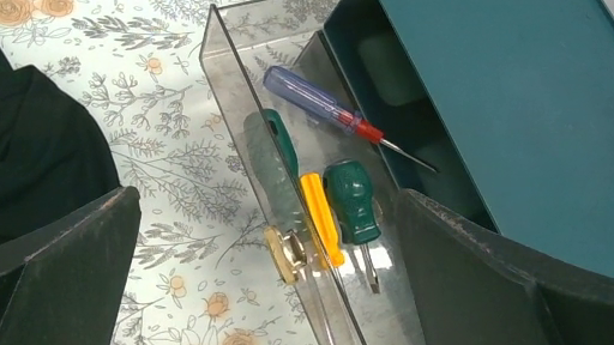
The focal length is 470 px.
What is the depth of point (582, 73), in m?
0.377
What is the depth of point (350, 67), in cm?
40.2
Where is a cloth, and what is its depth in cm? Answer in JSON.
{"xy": [1, 156], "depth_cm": 34.1}
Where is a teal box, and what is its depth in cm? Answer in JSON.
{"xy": [489, 60], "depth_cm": 34.9}
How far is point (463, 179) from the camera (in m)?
0.394
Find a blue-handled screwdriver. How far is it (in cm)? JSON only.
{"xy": [284, 84], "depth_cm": 36.0}
